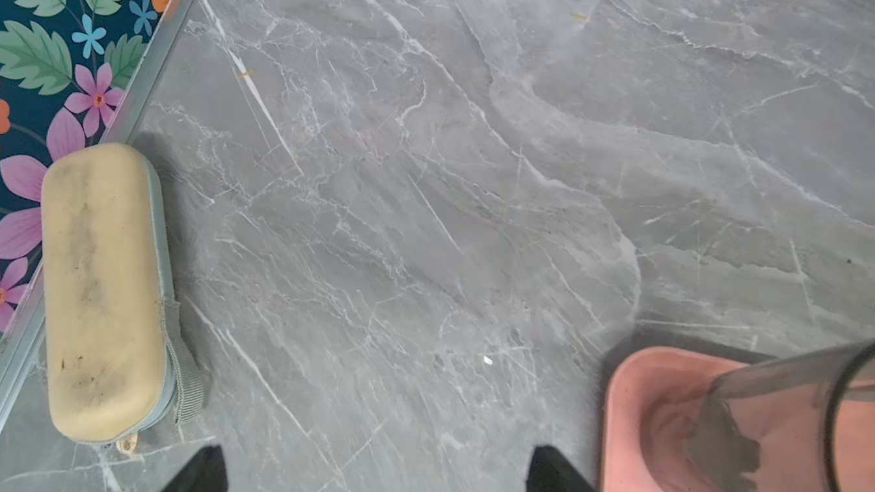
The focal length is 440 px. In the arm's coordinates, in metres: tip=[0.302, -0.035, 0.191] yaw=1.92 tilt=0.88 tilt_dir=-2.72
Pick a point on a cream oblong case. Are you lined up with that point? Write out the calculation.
Cream oblong case: at (121, 369)
Going straight down, the gripper lands at: (401, 444)
Offset right in the image ~ -0.155 m
Offset up in the image ~ 0.038 m
Image right, in the arm's axes = (cos(yaw), sin(yaw)) = (cos(1.92), sin(1.92)) = (-0.342, 0.940)
Image up, in the arm's axes = (-sin(yaw), cos(yaw)) = (-0.940, -0.342)
Move = offset right * image right + offset up * image up = -0.155 * (-0.342, 0.940) + 0.038 * (-0.940, -0.342) = (0.017, -0.159) m
Target = tip + move = (0.302, -0.035) + (0.017, -0.159) = (0.319, -0.194) m
Distance to move = sqrt(0.017**2 + (-0.159)**2) = 0.160 m
Lined up (within 0.02 m)? 0.160 >= 0.02, so no
